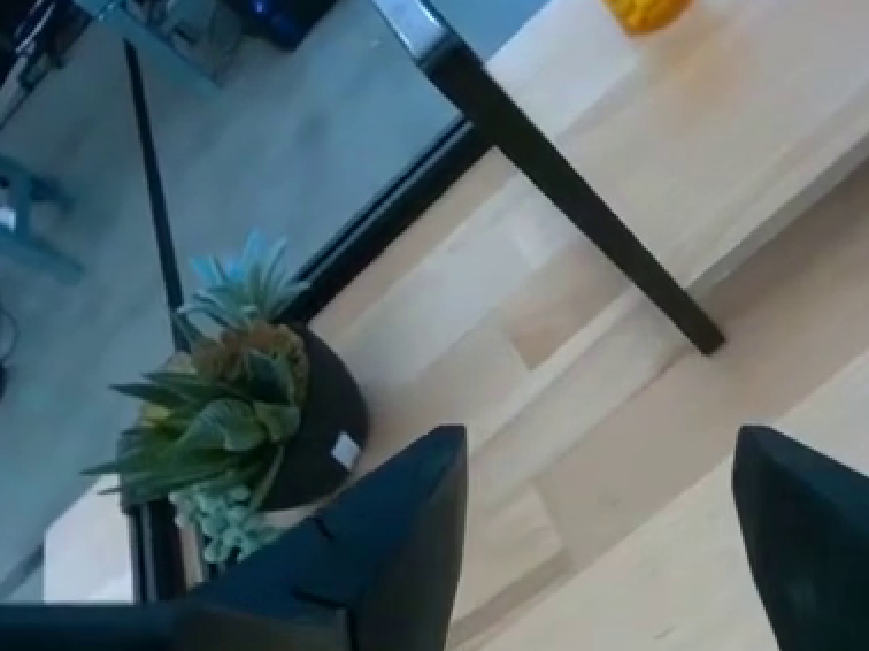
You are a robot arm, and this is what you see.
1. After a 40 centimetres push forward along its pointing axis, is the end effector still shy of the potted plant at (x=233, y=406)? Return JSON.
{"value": false}
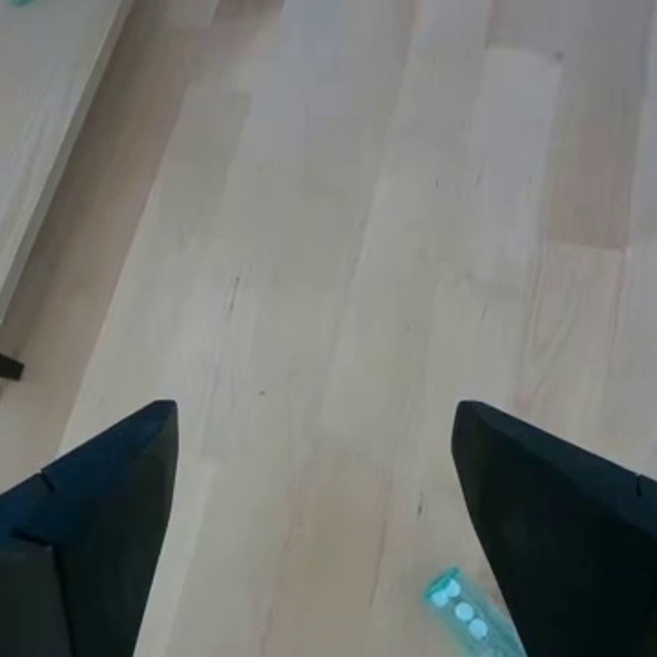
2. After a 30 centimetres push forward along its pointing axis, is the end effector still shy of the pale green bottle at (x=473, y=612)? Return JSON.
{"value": false}
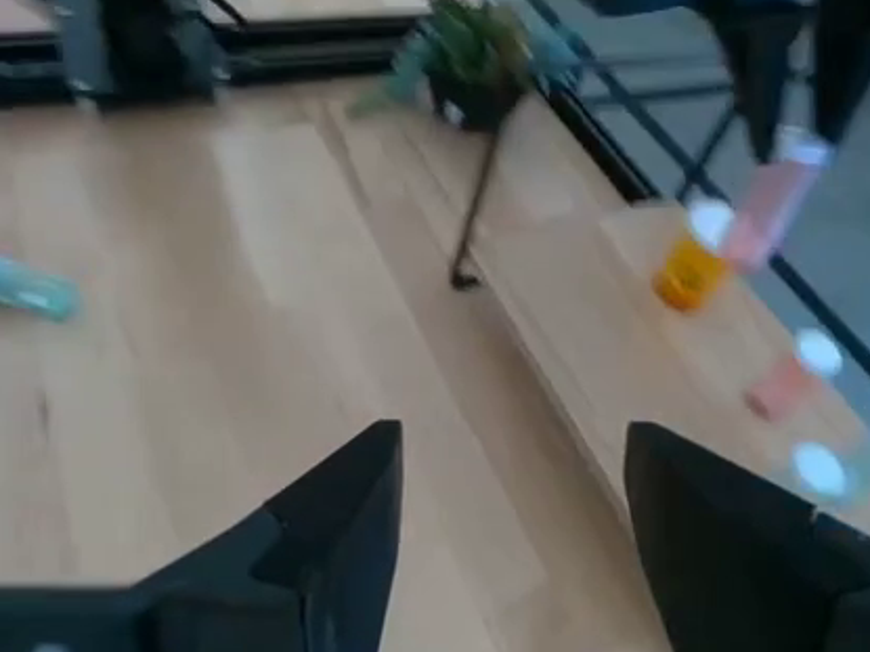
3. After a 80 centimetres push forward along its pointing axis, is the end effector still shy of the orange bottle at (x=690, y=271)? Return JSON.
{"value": false}
